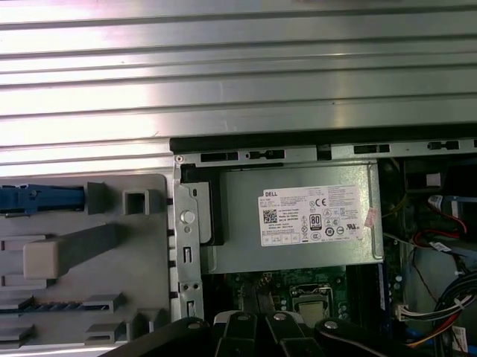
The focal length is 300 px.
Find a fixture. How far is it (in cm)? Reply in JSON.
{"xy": [148, 245], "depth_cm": 37.0}
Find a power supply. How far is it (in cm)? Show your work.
Location: (298, 219)
Opposite edges: (197, 214), (378, 202)
Size in pixels = sqrt((378 - 197)**2 + (214 - 202)**2) = 181 px
Physical size ~ 13.7 cm
Distance = focal length * physical size / size in pixels = 300 * 13.7 / 181 = 22.7 cm
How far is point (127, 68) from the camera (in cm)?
38.1
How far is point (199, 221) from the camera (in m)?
0.209
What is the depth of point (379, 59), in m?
0.388
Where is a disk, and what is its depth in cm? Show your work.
Location: (37, 198)
Opposite edges: (42, 185), (42, 211)
Size in pixels = 211 - 185 = 26 px
Physical size ~ 2.3 cm
Distance = focal length * physical size / size in pixels = 300 * 2.3 / 26 = 26.5 cm
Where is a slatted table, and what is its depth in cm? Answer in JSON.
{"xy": [223, 74], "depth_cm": 38.3}
